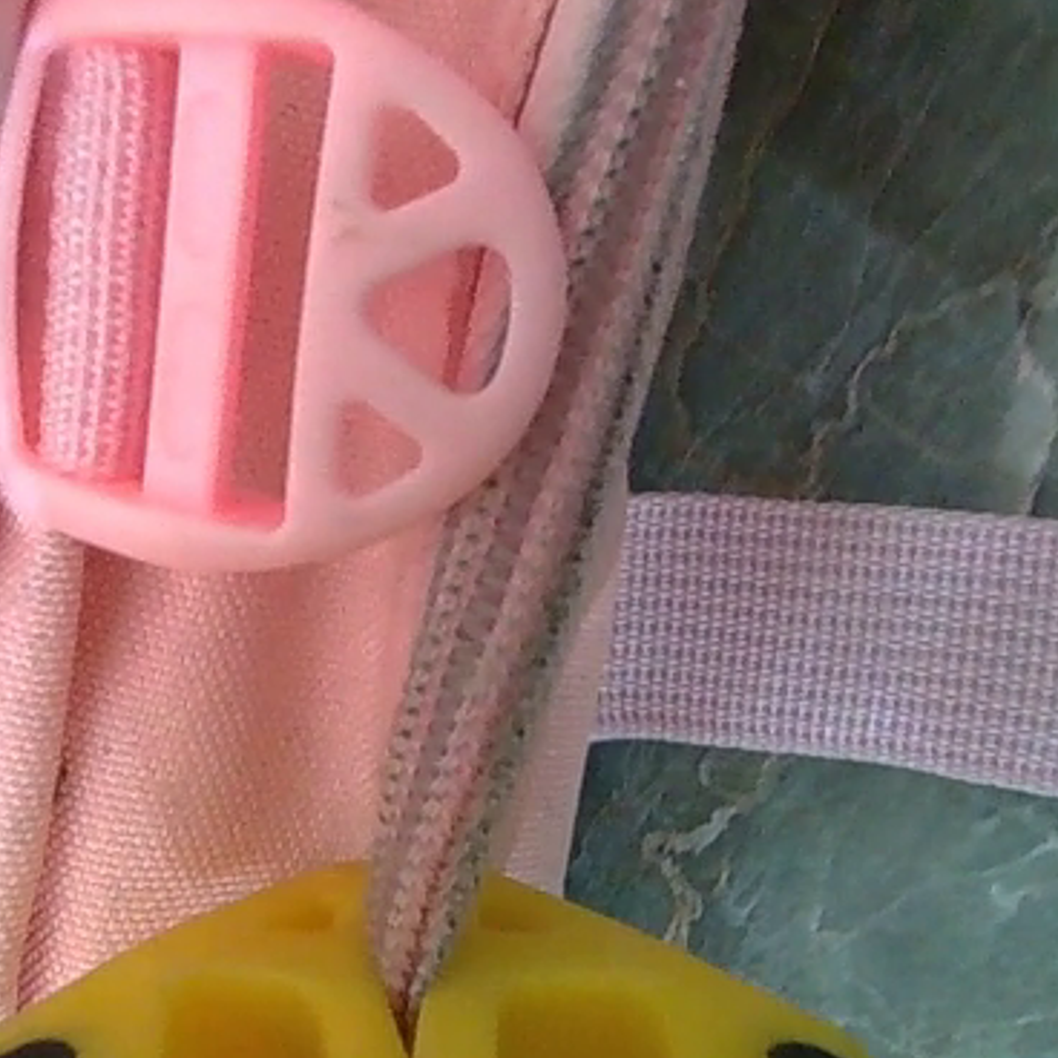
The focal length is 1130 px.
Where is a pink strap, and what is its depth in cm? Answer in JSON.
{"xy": [955, 662], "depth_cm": 11.9}
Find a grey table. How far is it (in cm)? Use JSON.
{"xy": [981, 191], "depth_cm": 11.3}
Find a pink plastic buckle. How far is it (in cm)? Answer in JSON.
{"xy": [251, 277], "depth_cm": 7.0}
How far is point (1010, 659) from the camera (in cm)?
11.6
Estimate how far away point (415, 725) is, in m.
0.074
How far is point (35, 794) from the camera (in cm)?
8.8
